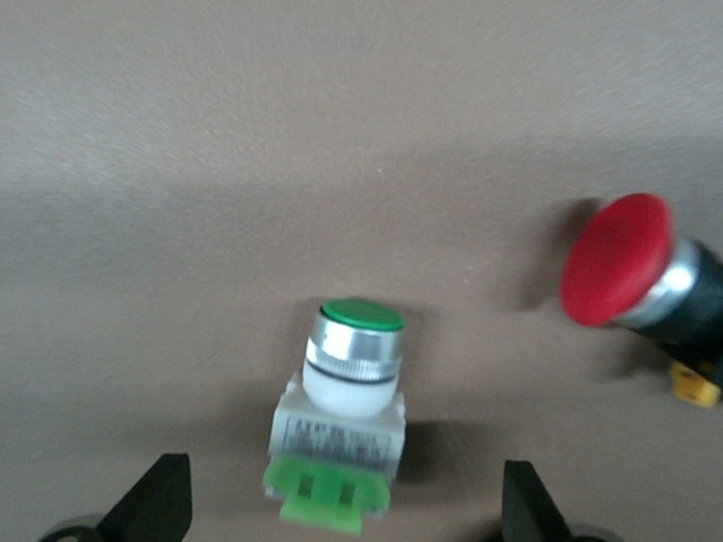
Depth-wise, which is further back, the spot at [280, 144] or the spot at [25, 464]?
The spot at [25, 464].
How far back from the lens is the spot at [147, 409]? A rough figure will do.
18 centimeters.
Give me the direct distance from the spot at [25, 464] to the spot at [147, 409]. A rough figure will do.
5 centimeters.
